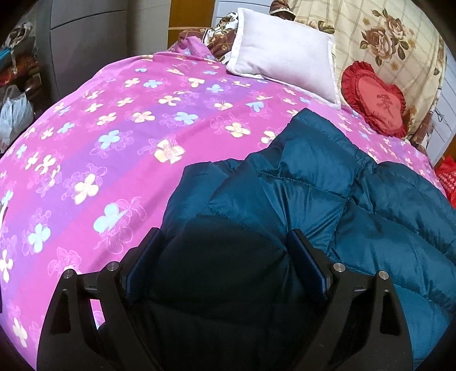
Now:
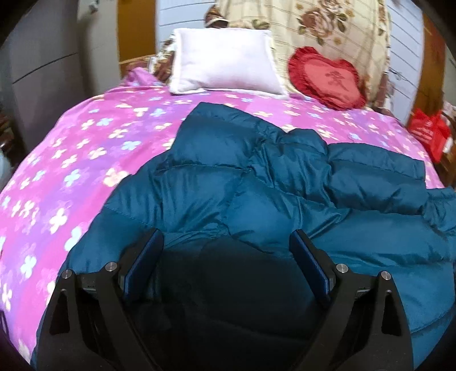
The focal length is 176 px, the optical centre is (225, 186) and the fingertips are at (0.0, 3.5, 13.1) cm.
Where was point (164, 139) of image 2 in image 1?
[227, 121]
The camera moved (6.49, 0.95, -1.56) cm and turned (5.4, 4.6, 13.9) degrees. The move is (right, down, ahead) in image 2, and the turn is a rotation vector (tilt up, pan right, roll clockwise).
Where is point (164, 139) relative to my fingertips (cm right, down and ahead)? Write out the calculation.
Same point in image 1: (227, 121)
Lens distortion: too large to triangulate
Depth by eye ~ 28.1 cm
Right of the camera ~ -10.4 cm
Down from the camera ~ -8.1 cm
Offset = (right, down, depth) - fingertips = (-10.4, -8.1, 28.1) - (0.0, 3.5, 13.1) = (-10.4, -11.6, 15.0) cm
Between the fingers? no
